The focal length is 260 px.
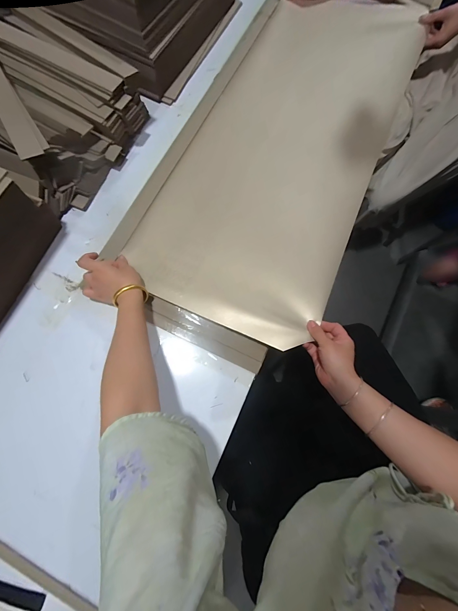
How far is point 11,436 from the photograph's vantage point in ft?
1.448

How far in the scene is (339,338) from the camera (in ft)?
1.486

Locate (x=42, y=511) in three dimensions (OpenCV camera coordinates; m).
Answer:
(-0.304, 0.336, 0.420)

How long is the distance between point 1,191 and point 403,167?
102.2cm

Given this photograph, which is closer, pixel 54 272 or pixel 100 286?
pixel 100 286

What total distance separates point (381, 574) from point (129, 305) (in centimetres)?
41.2

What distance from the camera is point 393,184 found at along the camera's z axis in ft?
2.818

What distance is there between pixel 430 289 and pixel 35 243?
1549 mm

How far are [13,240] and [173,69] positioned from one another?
557 millimetres

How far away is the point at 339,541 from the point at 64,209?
66.4 cm

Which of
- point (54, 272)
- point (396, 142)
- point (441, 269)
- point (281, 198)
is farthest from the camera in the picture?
point (441, 269)

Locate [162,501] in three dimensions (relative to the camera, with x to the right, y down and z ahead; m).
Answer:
(-0.057, 0.166, 0.220)

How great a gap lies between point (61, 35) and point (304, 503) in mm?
904

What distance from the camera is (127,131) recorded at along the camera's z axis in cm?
56.2

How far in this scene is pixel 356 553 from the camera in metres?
0.234

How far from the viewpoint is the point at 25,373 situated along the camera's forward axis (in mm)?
465

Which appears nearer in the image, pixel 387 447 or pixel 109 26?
pixel 387 447

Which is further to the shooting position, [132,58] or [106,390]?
[132,58]

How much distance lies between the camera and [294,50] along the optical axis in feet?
2.292

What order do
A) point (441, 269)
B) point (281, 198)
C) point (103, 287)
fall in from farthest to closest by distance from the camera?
point (441, 269) → point (281, 198) → point (103, 287)

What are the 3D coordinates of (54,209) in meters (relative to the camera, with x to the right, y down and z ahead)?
(-0.351, -0.193, 0.514)

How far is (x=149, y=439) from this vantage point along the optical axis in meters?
0.278

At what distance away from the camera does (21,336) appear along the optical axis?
0.475m
